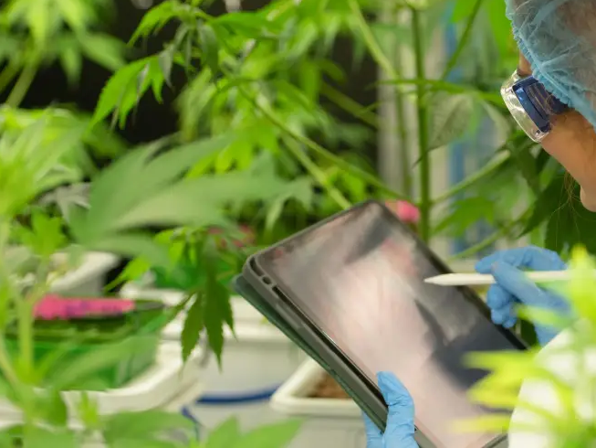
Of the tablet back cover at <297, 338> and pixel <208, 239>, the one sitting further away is pixel <208, 239>.
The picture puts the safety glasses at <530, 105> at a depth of 993 mm.
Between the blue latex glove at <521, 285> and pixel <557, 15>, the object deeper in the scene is the blue latex glove at <521, 285>.
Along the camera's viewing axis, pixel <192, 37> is 1221 mm out.
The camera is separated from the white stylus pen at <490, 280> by 1113 mm.
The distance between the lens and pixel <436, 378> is 1138 mm.
